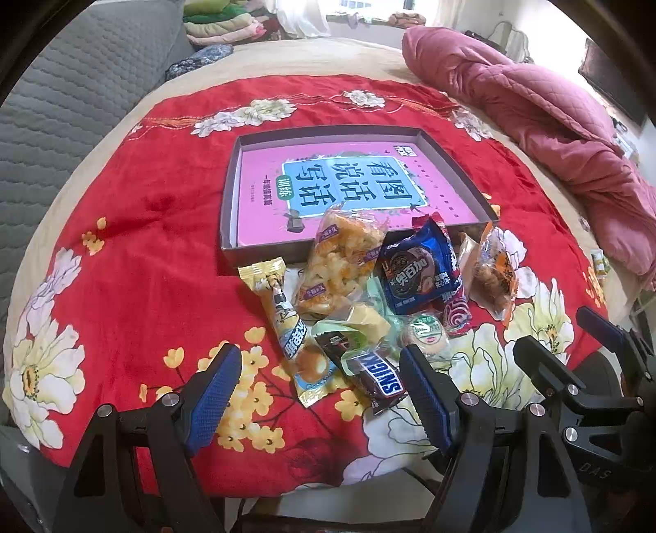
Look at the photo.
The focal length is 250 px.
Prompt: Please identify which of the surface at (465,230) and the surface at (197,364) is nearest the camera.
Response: the surface at (197,364)

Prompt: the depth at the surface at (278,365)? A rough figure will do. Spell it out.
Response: eighteen centimetres

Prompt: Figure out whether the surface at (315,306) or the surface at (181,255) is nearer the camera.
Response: the surface at (315,306)

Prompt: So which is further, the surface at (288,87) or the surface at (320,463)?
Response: the surface at (288,87)

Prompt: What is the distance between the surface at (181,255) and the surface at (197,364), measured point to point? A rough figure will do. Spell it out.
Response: twelve centimetres

